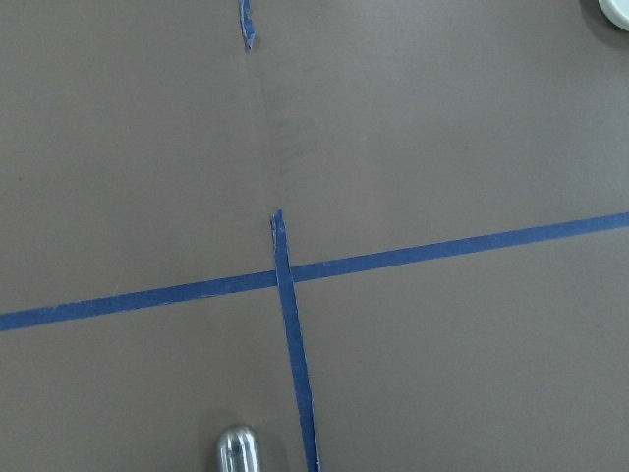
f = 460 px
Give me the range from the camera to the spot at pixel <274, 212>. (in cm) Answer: 28.4
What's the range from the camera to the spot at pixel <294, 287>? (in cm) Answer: 28.1
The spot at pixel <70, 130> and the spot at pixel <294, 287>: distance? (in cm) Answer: 16.4
